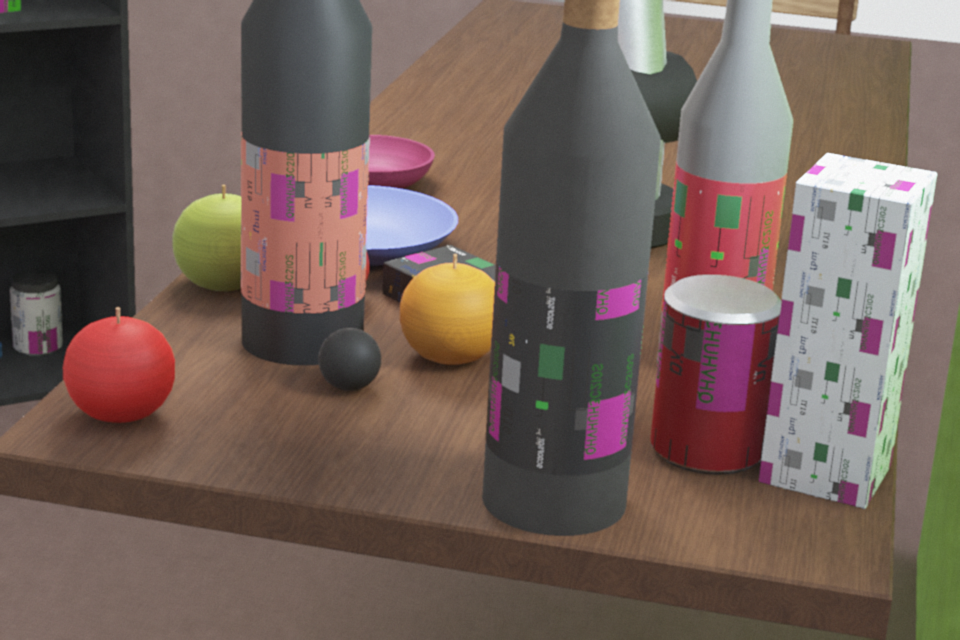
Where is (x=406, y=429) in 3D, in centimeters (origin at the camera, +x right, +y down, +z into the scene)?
(-4.8, 7.2, 116.5)

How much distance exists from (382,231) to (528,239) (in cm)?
52.6

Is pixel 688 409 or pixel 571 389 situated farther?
pixel 688 409

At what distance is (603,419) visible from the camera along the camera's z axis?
1.023 m

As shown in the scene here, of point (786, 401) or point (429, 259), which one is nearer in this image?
point (786, 401)

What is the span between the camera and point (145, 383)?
3.684 feet

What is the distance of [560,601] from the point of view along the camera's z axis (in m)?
2.374

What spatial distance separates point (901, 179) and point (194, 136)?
3.288 metres

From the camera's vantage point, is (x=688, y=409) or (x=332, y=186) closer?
(x=688, y=409)

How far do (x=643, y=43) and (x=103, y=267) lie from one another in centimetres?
169.0

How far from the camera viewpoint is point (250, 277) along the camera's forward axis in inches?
48.86

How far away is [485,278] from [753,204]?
192mm

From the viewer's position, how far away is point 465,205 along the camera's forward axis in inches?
62.31

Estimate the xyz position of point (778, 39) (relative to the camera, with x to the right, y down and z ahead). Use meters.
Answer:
(0.373, -0.350, 2.227)

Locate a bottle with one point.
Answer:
(570, 285)

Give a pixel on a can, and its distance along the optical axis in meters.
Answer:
(714, 373), 1.097 meters

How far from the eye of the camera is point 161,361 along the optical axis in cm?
113.2

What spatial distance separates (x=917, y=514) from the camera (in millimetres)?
2650

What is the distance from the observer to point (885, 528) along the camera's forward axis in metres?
1.074
